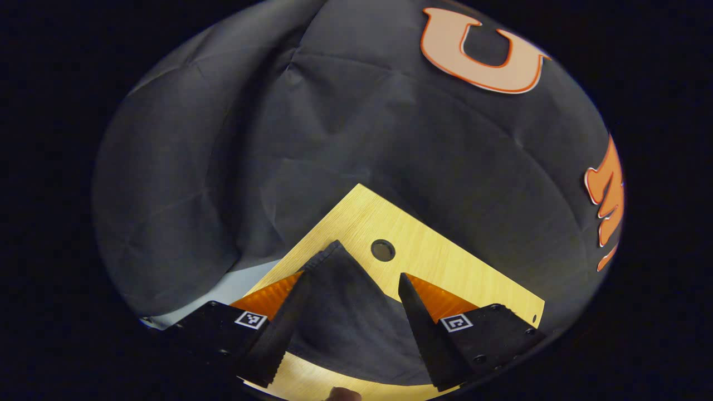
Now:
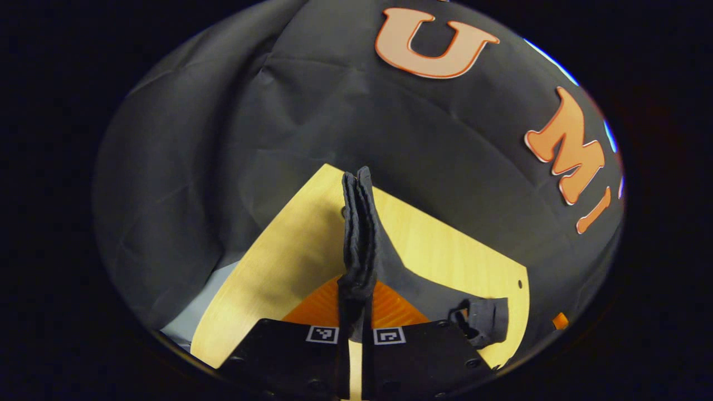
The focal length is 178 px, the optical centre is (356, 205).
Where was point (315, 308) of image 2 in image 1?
on the gripper
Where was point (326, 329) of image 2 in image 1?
on the gripper
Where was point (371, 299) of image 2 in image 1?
on the gripper
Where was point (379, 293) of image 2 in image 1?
on the gripper
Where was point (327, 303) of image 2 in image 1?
on the gripper
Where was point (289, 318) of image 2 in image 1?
on the gripper
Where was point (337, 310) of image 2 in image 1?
on the gripper
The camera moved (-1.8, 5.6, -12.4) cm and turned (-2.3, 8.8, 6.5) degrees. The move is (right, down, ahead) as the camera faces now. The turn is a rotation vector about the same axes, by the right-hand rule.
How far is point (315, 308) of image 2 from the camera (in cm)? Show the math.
Match in image 1: it moves with the camera, so can't triangulate
Depth by eye ≈ 8.3 cm
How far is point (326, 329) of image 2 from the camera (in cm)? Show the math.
Match in image 1: it moves with the camera, so can't triangulate
Depth by eye ≈ 6.3 cm
